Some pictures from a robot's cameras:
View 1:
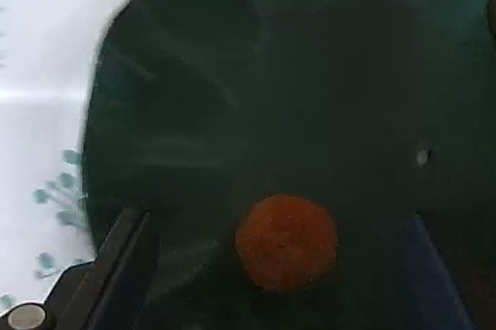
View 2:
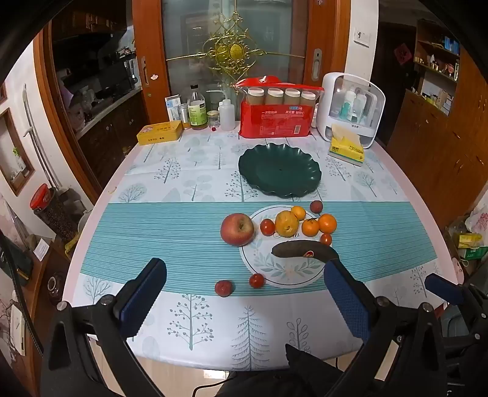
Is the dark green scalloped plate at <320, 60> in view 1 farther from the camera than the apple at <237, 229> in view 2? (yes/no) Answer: No
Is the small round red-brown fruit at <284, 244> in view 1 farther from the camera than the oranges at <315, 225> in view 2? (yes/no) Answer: No
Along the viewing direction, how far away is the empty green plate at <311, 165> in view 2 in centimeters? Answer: 54.7
